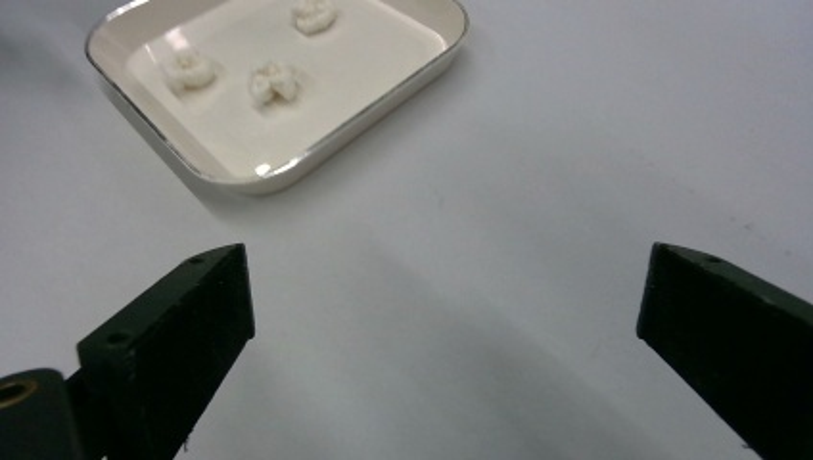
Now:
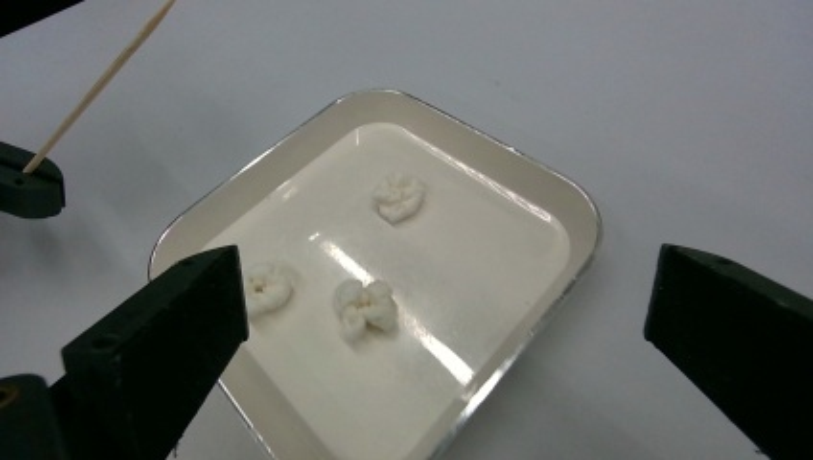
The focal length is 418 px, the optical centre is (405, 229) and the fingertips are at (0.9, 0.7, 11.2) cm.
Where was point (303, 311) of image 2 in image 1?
[223, 91]
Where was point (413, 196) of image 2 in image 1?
[325, 11]
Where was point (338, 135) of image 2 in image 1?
out of view
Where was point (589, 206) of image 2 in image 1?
[459, 11]
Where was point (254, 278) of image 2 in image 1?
[180, 59]
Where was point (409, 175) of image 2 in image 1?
out of view
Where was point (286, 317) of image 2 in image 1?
[208, 94]
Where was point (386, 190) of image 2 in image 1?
[302, 5]
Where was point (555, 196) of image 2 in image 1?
[440, 17]
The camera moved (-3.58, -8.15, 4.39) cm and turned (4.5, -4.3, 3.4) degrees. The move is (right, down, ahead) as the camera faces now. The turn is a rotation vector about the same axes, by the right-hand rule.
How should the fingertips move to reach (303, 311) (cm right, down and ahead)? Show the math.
Same point in image 1: (223, 91)
Lens distortion: small
Corrected for the turn = (223, 91) rotated by (-4.5, 4.3, -3.4) degrees = (256, 139)
Shift in y = 139 - 311 = -172 px
Pixels from centre = 139 - 229 = -90 px
Depth = (focal length * move down - pixels from centre * move ahead) / shift = (418 * (-8.15) - (-90) * 4.39) / (-172) = (-3406.7 - (-395.1)) / (-172) = -3011.6 / (-172) = 17.5 cm
Right of the camera = (x - centre x) * depth / focal length = (303 - 405) * 17.5 / 418 = -4.3 cm
Down from the camera = (y - centre y) * depth / focal length = (311 - 229) * 17.5 / 418 = 3.4 cm
Offset = (right, down, depth) - fingertips = (-4.3, 3.4, 17.5) - (0.9, 0.7, 11.2) = (-5.2, 2.7, 6.3) cm
Between the fingers? no
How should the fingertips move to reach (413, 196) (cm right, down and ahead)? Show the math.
Same point in image 1: (325, 11)
Lens distortion: small
Corrected for the turn = (325, 11) rotated by (-4.5, 4.3, -3.4) degrees = (348, 57)
Shift in y = 57 - 196 = -139 px
Pixels from centre = 57 - 229 = -172 px
Depth = (focal length * move down - pixels from centre * move ahead) / shift = (418 * (-8.15) - (-172) * 4.39) / (-139) = (-3406.7 - (-755.08)) / (-139) = -2651.62 / (-139) = 19.1 cm
Right of the camera = (x - centre x) * depth / focal length = (413 - 405) * 19.1 / 418 = 0.4 cm
Down from the camera = (y - centre y) * depth / focal length = (196 - 229) * 19.1 / 418 = -1.5 cm
Offset = (right, down, depth) - fingertips = (0.4, -1.5, 19.1) - (0.9, 0.7, 11.2) = (-0.5, -2.2, 7.9) cm
Between the fingers? no
